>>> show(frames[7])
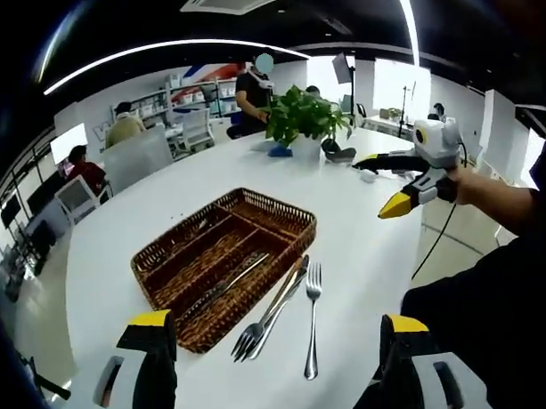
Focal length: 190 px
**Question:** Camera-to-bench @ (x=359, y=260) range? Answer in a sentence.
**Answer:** I'd say 34 centimeters.

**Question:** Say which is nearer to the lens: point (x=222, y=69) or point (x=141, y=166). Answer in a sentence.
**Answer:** Point (x=141, y=166) is nearer the lens.

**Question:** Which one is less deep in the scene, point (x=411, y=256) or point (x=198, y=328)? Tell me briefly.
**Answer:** Point (x=198, y=328), by the look of it.

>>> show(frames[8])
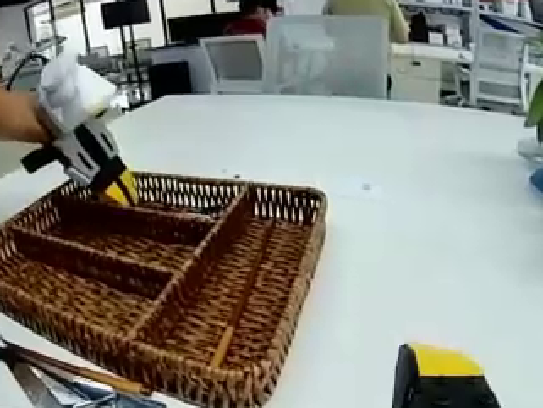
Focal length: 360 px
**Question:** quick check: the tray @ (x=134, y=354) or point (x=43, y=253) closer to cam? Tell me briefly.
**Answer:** Going with the tray @ (x=134, y=354).

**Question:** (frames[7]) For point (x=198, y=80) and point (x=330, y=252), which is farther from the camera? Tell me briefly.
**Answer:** Looks like point (x=198, y=80).

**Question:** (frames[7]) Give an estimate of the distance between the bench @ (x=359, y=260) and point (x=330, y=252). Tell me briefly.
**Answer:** About 6 centimeters, straight-line.

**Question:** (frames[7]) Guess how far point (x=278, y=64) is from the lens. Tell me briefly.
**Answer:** Looks like 460 centimeters.

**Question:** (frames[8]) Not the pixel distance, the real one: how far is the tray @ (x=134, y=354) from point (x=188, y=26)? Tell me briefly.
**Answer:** 519 centimeters

